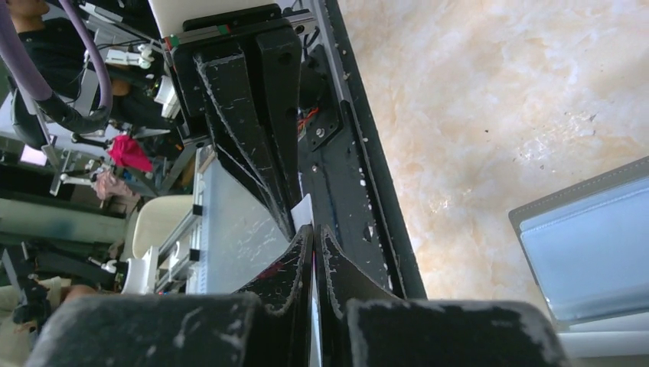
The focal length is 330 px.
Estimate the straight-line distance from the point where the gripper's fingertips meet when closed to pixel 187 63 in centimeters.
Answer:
9.9

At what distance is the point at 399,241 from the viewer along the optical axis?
34.8 cm

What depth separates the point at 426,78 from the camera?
0.37 m

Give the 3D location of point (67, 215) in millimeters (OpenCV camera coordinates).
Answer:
(-3294, 377, 4191)

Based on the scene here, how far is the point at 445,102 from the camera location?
34.1 cm

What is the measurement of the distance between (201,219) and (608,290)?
789mm

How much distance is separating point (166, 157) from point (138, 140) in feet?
1.24

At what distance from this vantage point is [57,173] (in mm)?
3082

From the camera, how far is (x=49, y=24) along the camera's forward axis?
1.39 metres

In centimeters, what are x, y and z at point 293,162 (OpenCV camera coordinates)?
(-1.9, -1.4, 19.7)

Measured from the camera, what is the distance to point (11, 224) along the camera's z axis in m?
3.84

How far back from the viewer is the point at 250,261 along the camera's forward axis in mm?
578

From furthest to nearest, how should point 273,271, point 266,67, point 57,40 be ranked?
point 57,40, point 266,67, point 273,271

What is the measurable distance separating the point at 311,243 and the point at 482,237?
0.21m

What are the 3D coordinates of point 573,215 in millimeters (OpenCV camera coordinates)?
(168, 20, 221)

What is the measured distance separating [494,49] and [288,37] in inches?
9.48

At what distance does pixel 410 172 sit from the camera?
13.95 inches

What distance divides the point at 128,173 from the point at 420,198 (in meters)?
3.78

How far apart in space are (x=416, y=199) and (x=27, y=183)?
4.74m

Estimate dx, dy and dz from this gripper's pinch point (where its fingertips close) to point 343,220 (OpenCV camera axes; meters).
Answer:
(0.027, 0.023, 0.268)

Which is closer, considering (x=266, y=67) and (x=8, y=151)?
(x=266, y=67)

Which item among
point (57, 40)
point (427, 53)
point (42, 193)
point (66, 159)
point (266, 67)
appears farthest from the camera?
point (42, 193)

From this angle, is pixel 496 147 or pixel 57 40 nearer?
pixel 496 147

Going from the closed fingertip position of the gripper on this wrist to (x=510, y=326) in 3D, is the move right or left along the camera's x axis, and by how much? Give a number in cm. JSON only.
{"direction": "right", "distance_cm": 2.2}

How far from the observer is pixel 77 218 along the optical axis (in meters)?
4.26

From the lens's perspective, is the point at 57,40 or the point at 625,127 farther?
the point at 57,40

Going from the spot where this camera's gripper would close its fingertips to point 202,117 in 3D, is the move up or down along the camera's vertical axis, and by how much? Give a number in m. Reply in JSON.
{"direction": "up", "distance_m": 0.064}
